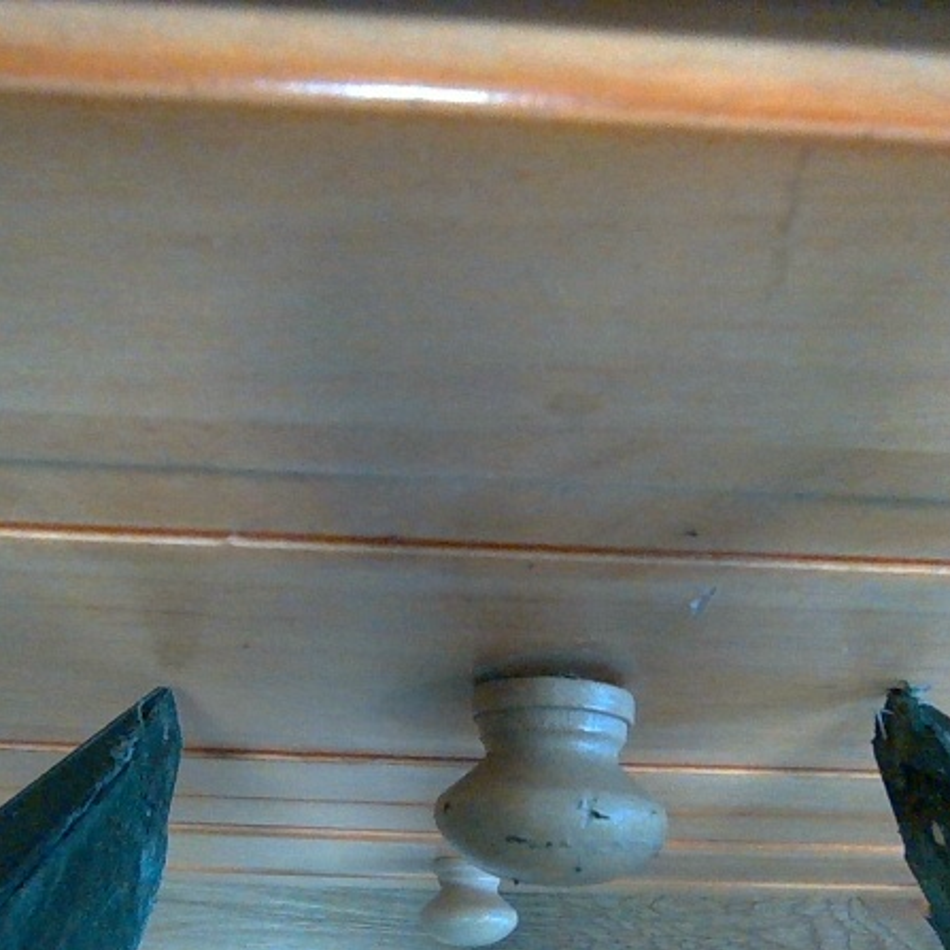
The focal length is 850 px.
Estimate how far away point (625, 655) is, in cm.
8.9
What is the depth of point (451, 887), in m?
0.220
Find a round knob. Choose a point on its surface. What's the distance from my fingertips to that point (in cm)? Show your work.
Where the fingertips would meet: pixel (507, 710), depth ≈ 10.0 cm
Round knob: pixel (466, 914), depth ≈ 21.5 cm
Ahead = object depth − fingertip depth = 21.5 − 10.0 = 11.5 cm
Right of the fingertips ≈ -0.1 cm
Down from the fingertips ≈ 7.8 cm
Distance = √(ahead² + right² + down²) = √(11.5² + (-0.1)² + 7.8²) = 13.9 cm
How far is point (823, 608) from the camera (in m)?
0.079
